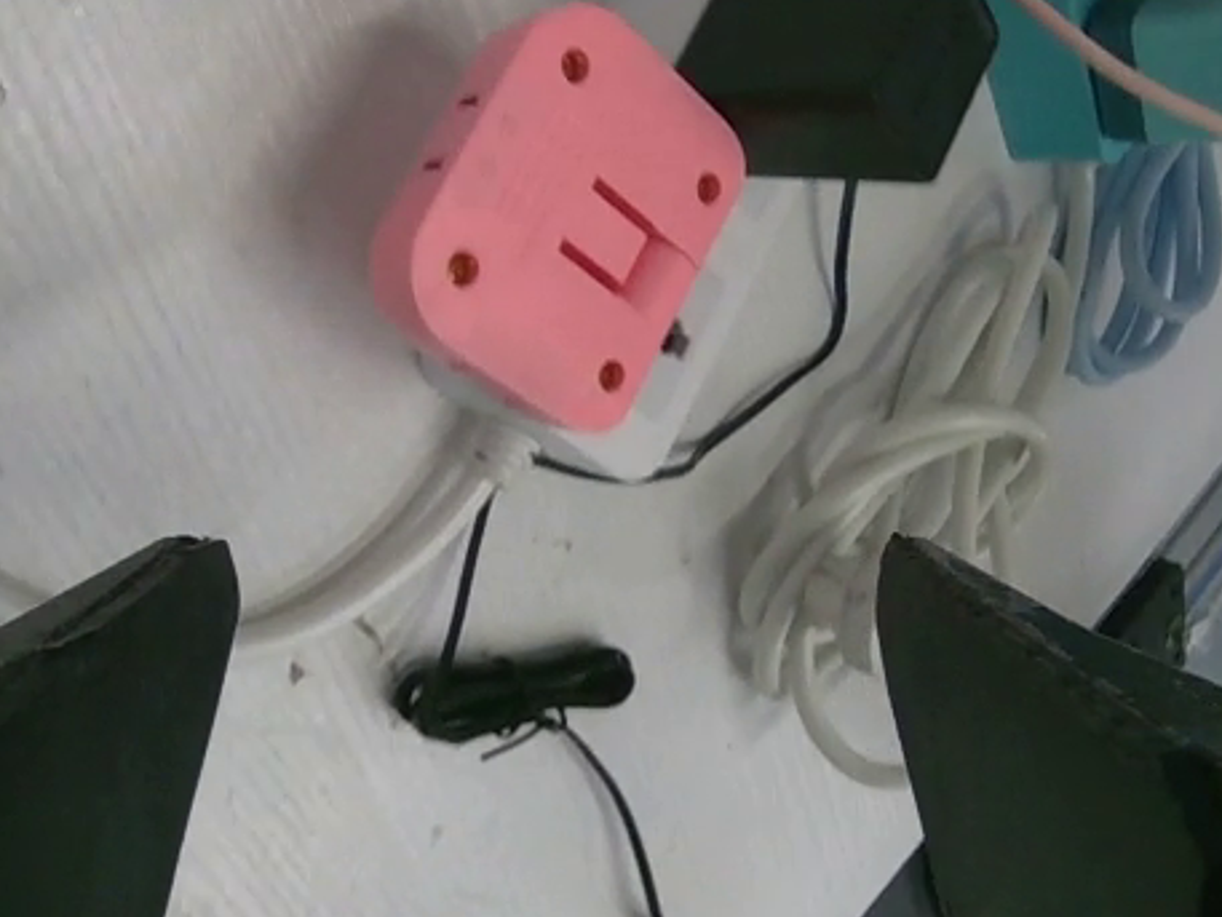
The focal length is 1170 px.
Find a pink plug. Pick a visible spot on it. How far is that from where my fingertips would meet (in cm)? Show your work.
Where the fingertips would meet: at (550, 565), depth ≈ 14.9 cm
Pink plug: at (565, 201), depth ≈ 19.3 cm
Forward = object depth - fingertip depth = 19.3 - 14.9 = 4.4 cm
Right of the fingertips ≈ 0.2 cm
Down from the fingertips ≈ -5.5 cm
Distance = √(forward² + right² + down²) = √(4.4² + 0.2² + (-5.5)²) = 7.0 cm
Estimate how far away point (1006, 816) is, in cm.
10.4
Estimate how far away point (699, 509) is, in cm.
30.2
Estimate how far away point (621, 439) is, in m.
0.23
